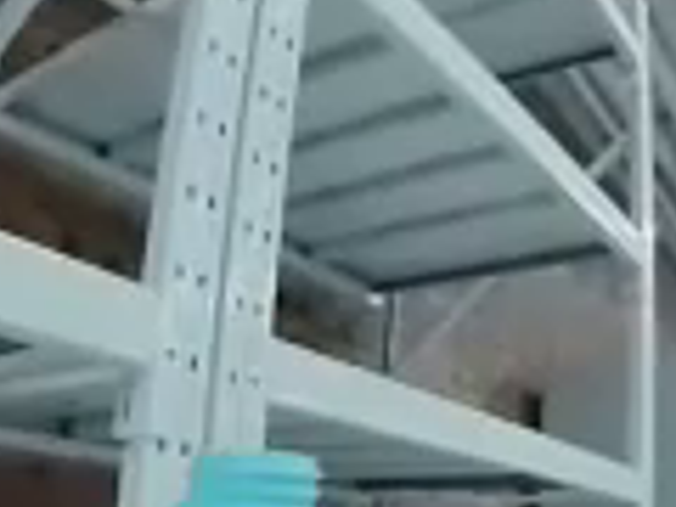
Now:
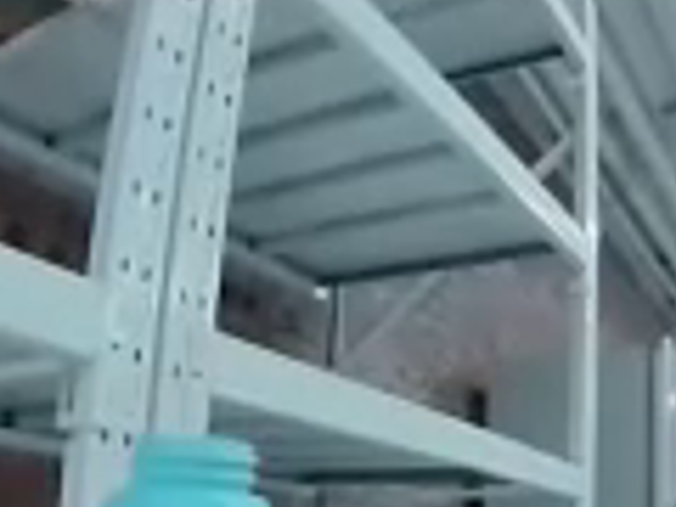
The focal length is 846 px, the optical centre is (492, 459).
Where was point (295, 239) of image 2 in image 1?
[349, 245]
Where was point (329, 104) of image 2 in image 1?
[382, 108]
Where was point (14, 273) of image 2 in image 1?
[69, 281]
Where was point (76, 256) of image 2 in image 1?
[130, 263]
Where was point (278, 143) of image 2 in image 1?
[332, 148]
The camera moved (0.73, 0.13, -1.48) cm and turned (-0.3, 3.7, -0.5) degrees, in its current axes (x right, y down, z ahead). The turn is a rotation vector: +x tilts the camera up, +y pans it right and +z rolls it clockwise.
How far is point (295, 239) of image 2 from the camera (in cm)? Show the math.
Same point in image 1: (349, 245)
Lens distortion: small
With the camera's turn undone = (349, 245) rotated by (0.3, -3.7, 0.5) degrees = (294, 236)
Disparity in y = 236 - 239 = -3 px, too small to triangulate
Depth ≈ 152.1 cm
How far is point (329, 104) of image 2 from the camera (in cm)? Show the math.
Same point in image 1: (382, 108)
Lens distortion: too large to triangulate
Depth ≈ 103.9 cm
